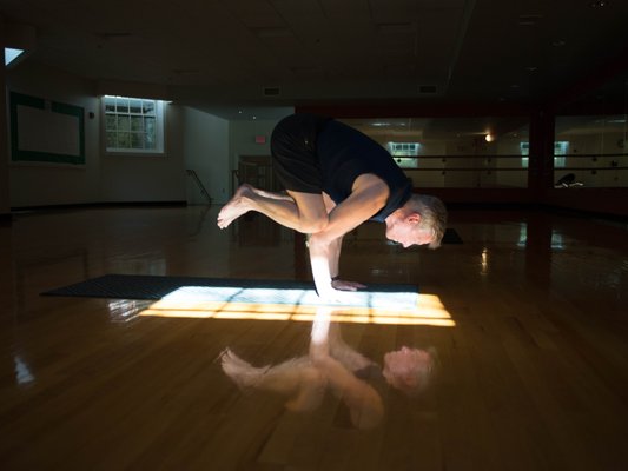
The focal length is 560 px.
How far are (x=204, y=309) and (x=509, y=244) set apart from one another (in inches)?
156

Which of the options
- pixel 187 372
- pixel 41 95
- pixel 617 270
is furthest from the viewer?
pixel 41 95

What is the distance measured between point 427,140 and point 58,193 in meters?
9.21

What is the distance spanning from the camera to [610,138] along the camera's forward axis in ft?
31.0

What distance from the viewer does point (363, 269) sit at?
3.83 metres

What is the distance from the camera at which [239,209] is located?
2841 millimetres

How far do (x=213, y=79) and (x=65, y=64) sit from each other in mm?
3101

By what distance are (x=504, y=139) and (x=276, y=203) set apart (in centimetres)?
1312

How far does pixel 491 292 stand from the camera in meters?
3.02

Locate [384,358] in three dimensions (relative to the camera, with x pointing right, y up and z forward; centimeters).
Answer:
(23, -40, 180)

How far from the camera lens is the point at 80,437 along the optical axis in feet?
4.00

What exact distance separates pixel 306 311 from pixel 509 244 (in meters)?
3.75

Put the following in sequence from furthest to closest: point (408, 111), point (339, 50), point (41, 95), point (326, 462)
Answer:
1. point (408, 111)
2. point (41, 95)
3. point (339, 50)
4. point (326, 462)

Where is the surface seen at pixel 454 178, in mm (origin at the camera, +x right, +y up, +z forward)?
(3680, 1499, 14492)

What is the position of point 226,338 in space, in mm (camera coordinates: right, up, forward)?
(-319, -378, 2045)

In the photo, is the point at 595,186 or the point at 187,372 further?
the point at 595,186

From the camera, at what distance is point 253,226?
786 centimetres

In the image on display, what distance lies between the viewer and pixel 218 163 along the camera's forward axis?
17.4 meters

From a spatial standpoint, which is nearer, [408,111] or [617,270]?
[617,270]

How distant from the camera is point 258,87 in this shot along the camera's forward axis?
43.7 feet

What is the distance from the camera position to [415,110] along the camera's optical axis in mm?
14195

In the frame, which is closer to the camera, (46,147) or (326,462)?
(326,462)

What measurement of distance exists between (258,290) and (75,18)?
7377mm
